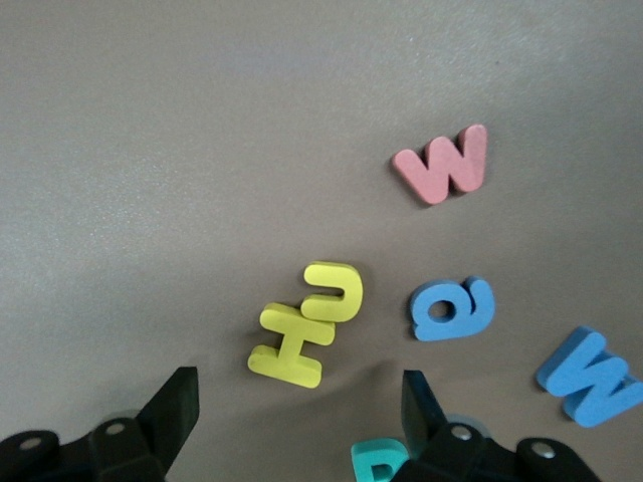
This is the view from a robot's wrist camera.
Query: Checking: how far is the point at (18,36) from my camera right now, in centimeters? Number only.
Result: 15.1
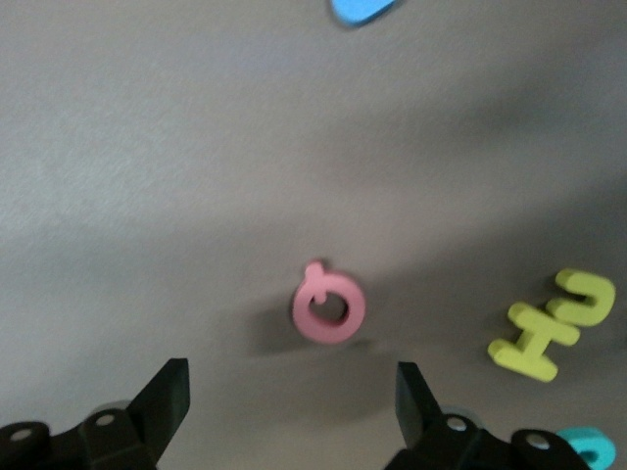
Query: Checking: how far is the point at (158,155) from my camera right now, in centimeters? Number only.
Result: 16.1
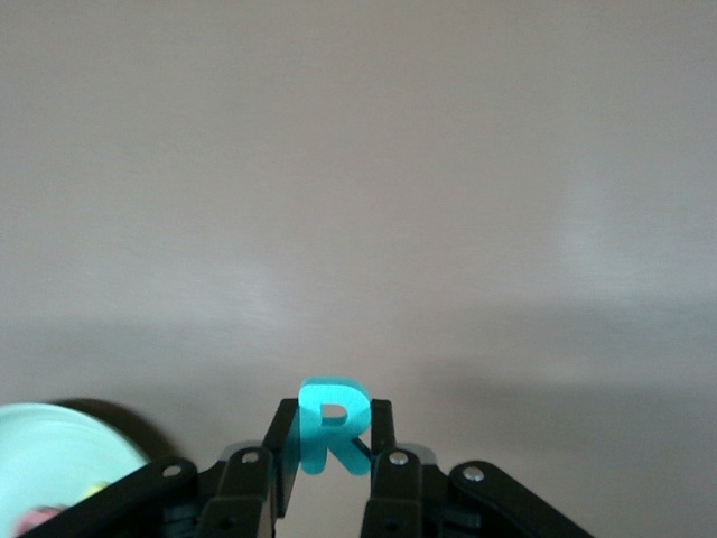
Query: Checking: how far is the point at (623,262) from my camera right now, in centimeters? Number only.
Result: 27.5
